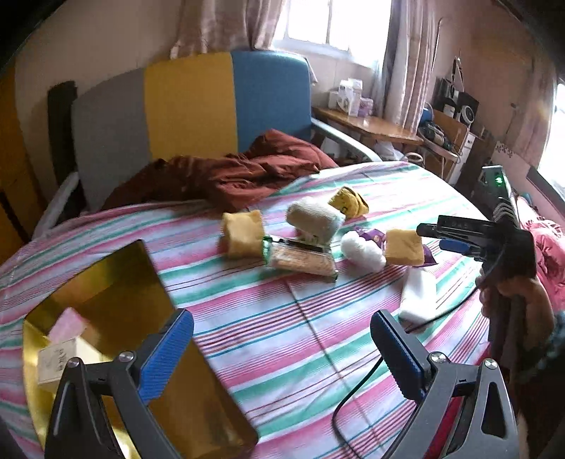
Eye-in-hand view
What's the distance to the gold box at (x=106, y=293) from the camera position in cm? Just the number.
=> 24.2
The point at (x=266, y=159) and the gold box at (x=106, y=293): distance in cm? Just the number.
=> 43.2
For this image, determine the depth of the dark red cloth at (x=230, y=173). [cm] Just the number.
=> 37.9
Can you tell me which is farther away, the white fluffy ball at (x=362, y=249) or the striped tablecloth at (x=283, y=335)?
=> white fluffy ball
Need to know how much deeper the point at (x=430, y=162) is than the point at (x=393, y=114). [cm] Just the number.
=> 40.1
Is the point at (x=151, y=144) nearer the camera than the point at (x=149, y=357), or is it the reverse?
=> point at (x=149, y=357)
90 centimeters — is the point at (x=266, y=159) closer than that to the camera? True or false?
=> True.
